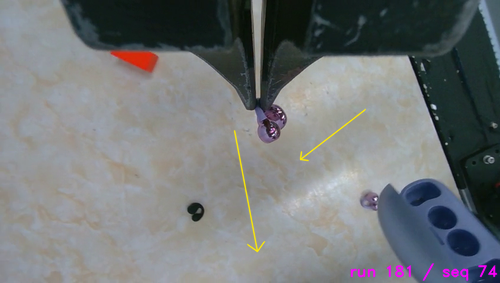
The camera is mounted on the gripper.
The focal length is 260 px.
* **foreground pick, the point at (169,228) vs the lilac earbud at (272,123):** The lilac earbud at (272,123)
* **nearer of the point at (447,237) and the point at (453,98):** The point at (447,237)
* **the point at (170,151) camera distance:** 37 cm
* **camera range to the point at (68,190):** 36 cm
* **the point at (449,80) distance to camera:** 38 cm
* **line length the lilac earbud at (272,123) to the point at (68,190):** 36 cm
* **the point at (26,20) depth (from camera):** 33 cm
